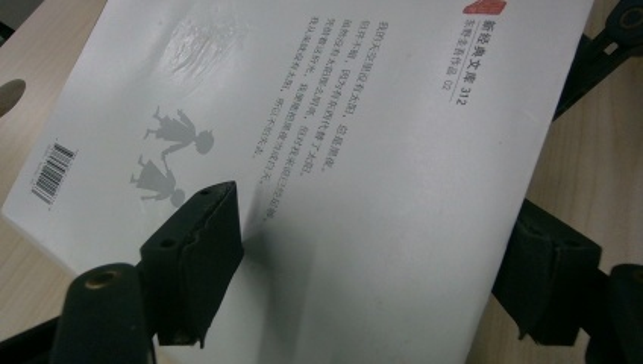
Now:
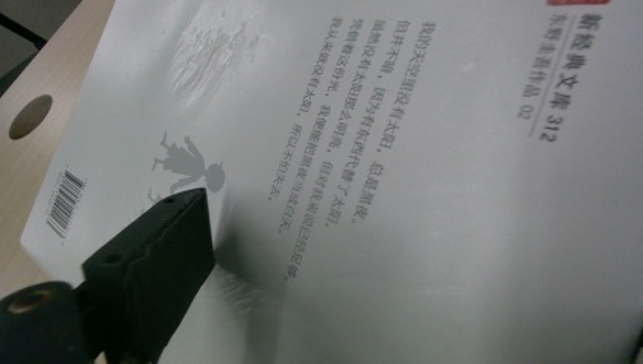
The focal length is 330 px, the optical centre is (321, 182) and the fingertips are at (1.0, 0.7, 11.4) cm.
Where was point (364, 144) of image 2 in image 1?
[333, 112]
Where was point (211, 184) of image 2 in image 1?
[201, 147]
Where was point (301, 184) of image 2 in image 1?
[281, 144]
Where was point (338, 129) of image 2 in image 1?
[313, 101]
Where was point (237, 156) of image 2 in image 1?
[226, 124]
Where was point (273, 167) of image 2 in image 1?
[258, 132]
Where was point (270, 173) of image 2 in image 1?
[255, 136]
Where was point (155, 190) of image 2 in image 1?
[146, 156]
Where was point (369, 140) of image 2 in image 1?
[336, 108]
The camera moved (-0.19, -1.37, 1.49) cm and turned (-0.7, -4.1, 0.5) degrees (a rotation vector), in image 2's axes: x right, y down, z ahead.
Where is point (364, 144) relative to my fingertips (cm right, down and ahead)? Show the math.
Same point in image 1: (333, 112)
Lens distortion: small
Without the rotation = (333, 112) rotated by (0.7, 4.1, -0.5) degrees = (356, 107)
Parallax in y = 107 - 144 = -37 px
Pixels from centre = 107 - 182 = -75 px
Depth = (focal length · move down - pixels from centre · move ahead) / parallax = (330 · (-1.37) - (-75) · 1.49) / (-37) = (-452.1 - (-111.75)) / (-37) = -340.35 / (-37) = 9.2 cm
Right of the camera = (x - centre x) · depth / focal length = (364 - 321) · 9.2 / 330 = 1.2 cm
Down from the camera = (y - centre y) · depth / focal length = (144 - 182) · 9.2 / 330 = -1.1 cm
Offset = (right, down, depth) - fingertips = (1.2, -1.1, 9.2) - (1.0, 0.7, 11.4) = (0.2, -1.8, -2.2) cm
Is that point where the fingertips would close? no
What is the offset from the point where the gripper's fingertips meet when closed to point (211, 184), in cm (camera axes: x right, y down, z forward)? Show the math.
Same point in image 1: (201, 147)
Lens distortion: small
Without the rotation = (201, 147) rotated by (0.7, 4.1, -0.5) degrees = (227, 145)
Parallax in y = 145 - 184 = -39 px
Pixels from centre = 145 - 182 = -37 px
Depth = (focal length · move down - pixels from centre · move ahead) / parallax = (330 · (-1.37) - (-37) · 1.49) / (-39) = (-452.1 - (-55.13)) / (-39) = -396.97 / (-39) = 10.2 cm
Right of the camera = (x - centre x) · depth / focal length = (211 - 321) · 10.2 / 330 = -3.4 cm
Down from the camera = (y - centre y) · depth / focal length = (184 - 182) · 10.2 / 330 = 0.1 cm
Offset = (right, down, depth) - fingertips = (-3.4, 0.1, 10.2) - (1.0, 0.7, 11.4) = (-4.4, -0.6, -1.2) cm
Is that point where the fingertips would close? maybe
